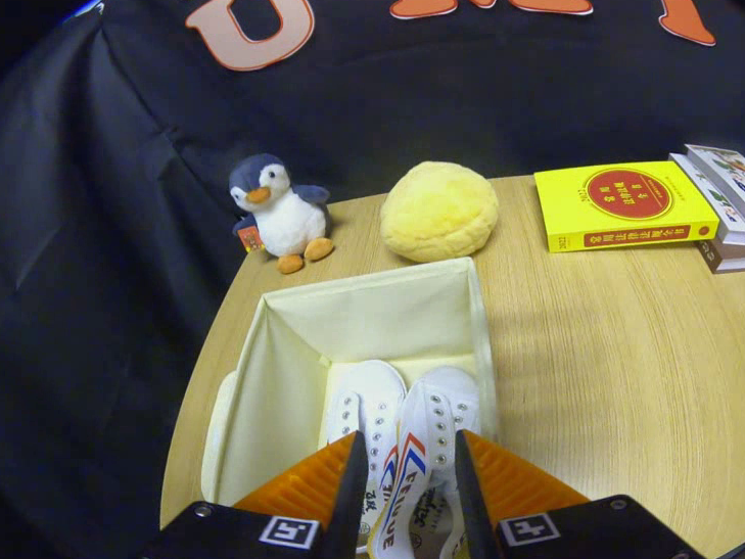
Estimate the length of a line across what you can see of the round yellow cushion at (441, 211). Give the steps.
True size ≈ 15.4 cm
Edges: (380, 211), (497, 211)
Apparent size = 497 - 380 = 117 px
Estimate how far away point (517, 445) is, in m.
0.29
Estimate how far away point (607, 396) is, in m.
0.29
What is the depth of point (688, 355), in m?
0.28
